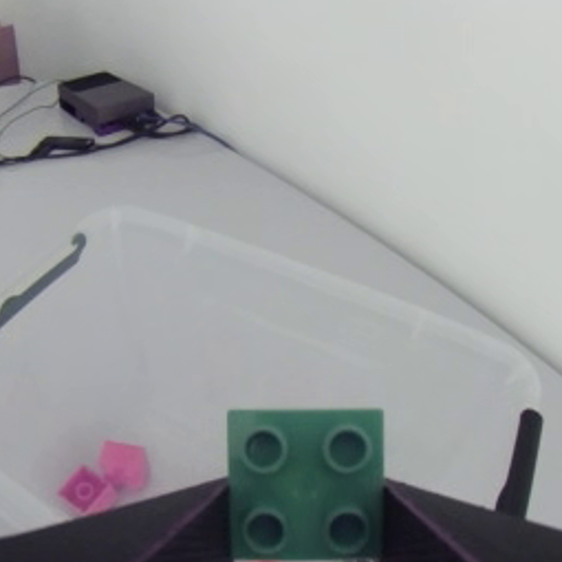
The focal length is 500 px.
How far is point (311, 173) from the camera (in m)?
0.66
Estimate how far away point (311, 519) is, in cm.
9.6
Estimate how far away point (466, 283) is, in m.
0.55
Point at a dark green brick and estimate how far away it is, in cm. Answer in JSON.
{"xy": [307, 468], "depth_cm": 9.7}
